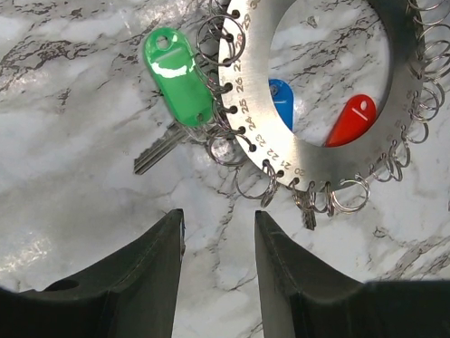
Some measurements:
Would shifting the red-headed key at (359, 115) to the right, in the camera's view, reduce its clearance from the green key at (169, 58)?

No

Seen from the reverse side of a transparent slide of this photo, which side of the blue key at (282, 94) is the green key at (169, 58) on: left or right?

Right

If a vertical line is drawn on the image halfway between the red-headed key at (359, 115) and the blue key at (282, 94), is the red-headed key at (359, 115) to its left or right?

Right

